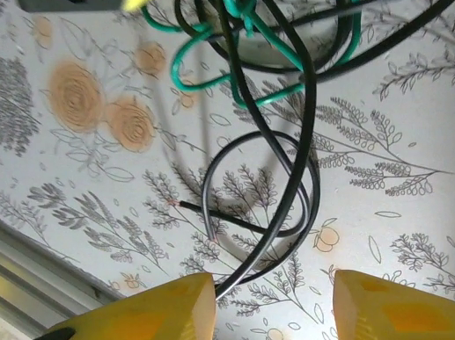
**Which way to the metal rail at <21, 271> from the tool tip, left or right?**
Left

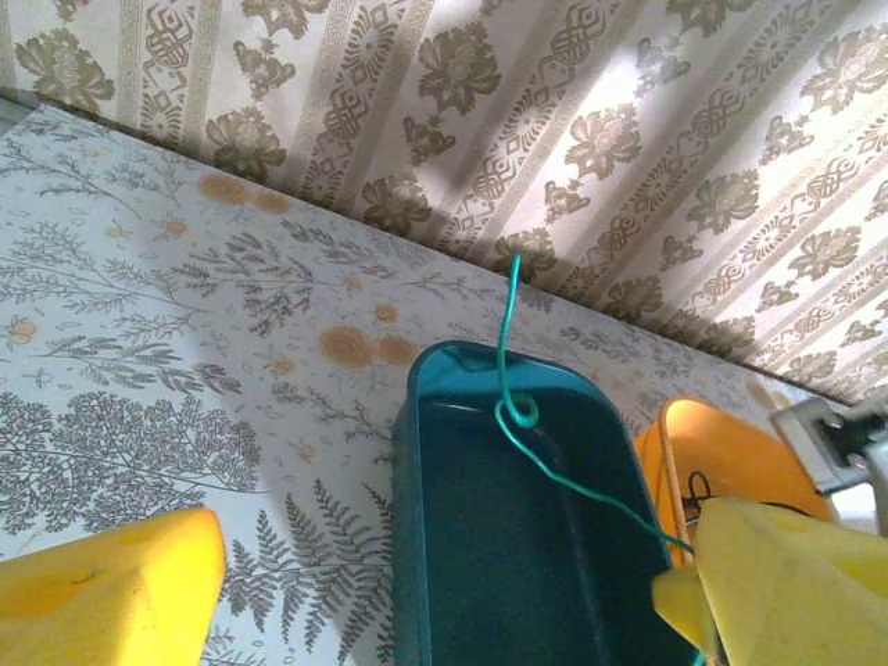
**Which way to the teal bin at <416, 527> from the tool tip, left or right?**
Left

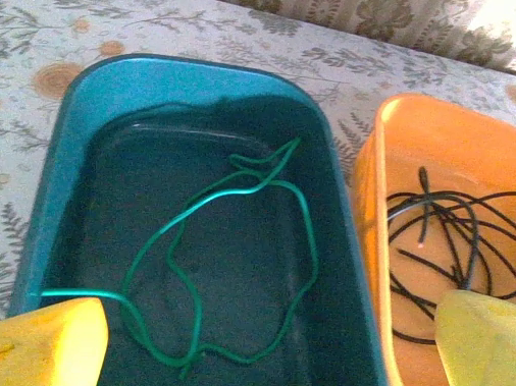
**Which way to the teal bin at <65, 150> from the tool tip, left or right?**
Left

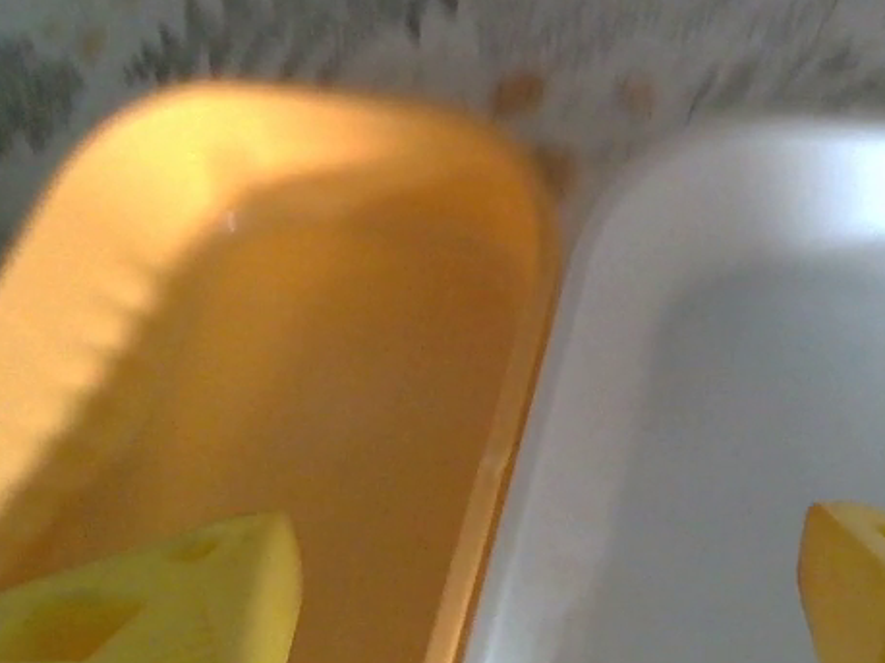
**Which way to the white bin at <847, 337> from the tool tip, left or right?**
Right

